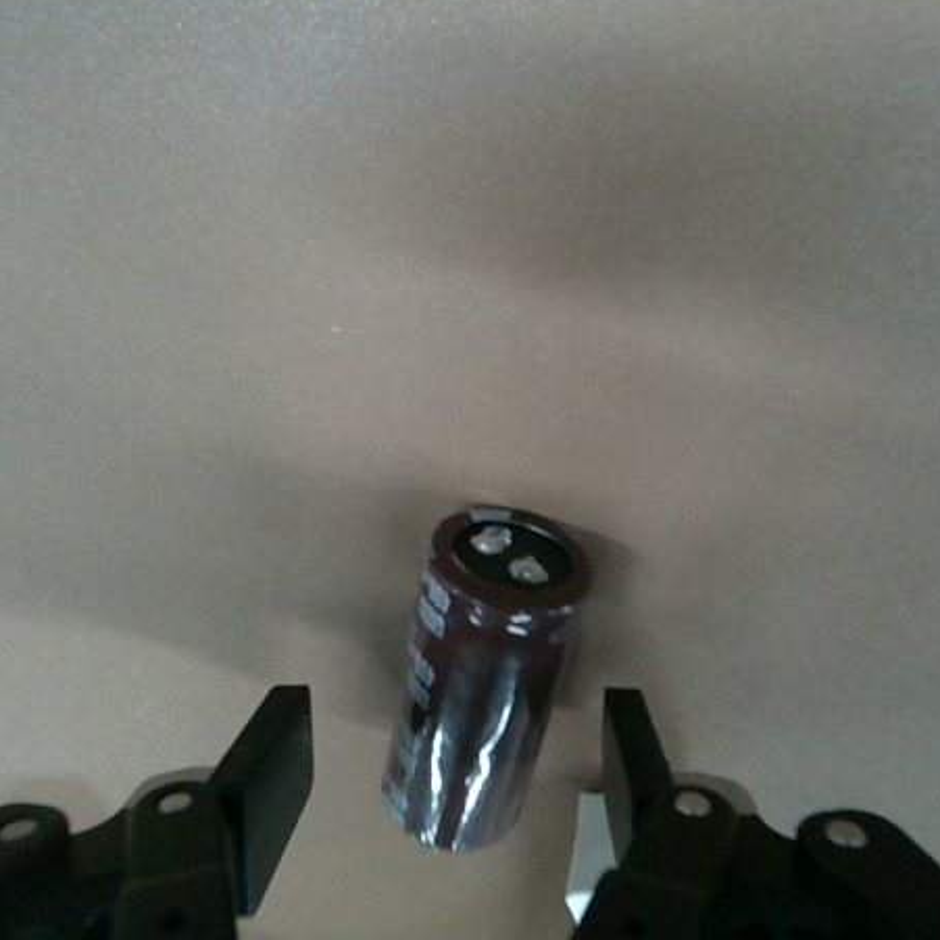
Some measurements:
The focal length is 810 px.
Q: Could you tell me the width of the capacitor?
A: roughly 1.0 inches
Q: Can u tell how long the capacitor is
A: roughly 2.6 inches
Q: Tell me the distance from the camera to the capacitor.
A: roughly 5.3 inches
